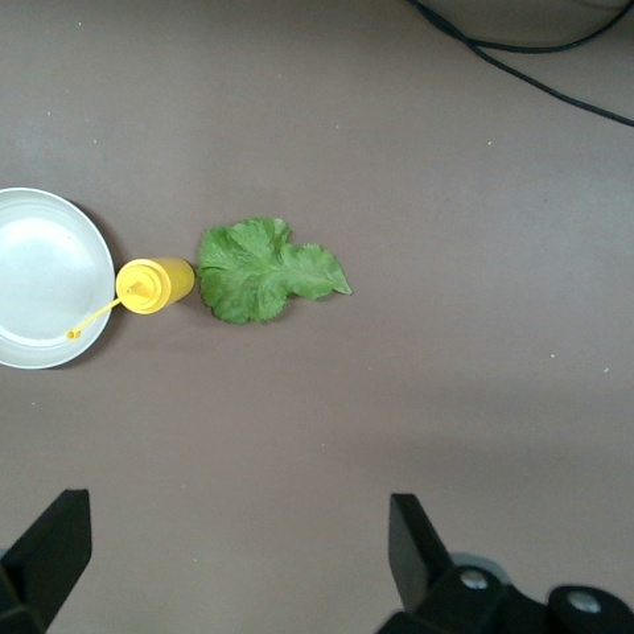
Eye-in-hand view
The true width of the lettuce leaf at column 252, row 270 is 14.2cm.
In this image, the depth of the lettuce leaf at column 252, row 270 is roughly 56.6cm.
